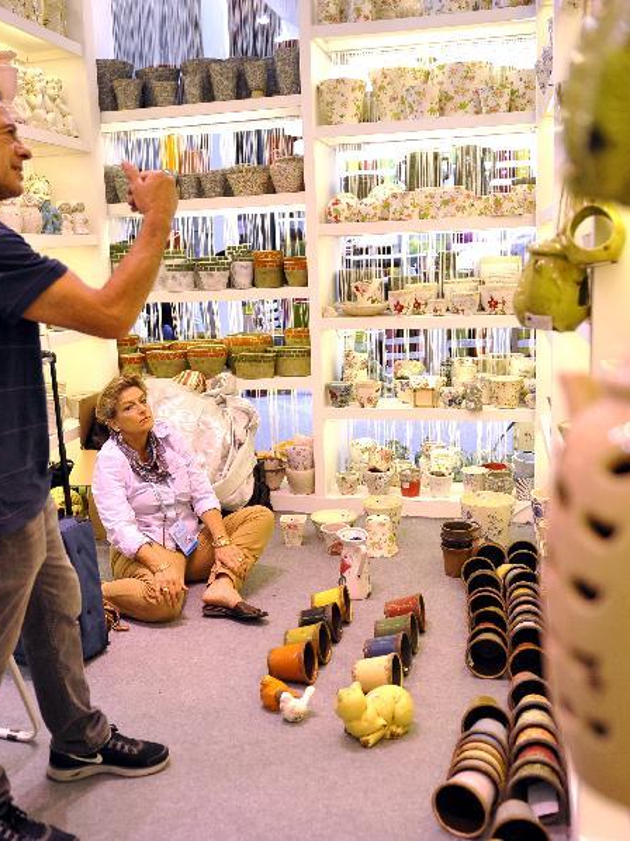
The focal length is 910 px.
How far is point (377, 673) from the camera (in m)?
2.666
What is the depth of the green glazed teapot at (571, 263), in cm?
163.7
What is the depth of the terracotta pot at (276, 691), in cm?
270.0
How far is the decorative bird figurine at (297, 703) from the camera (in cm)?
262.9
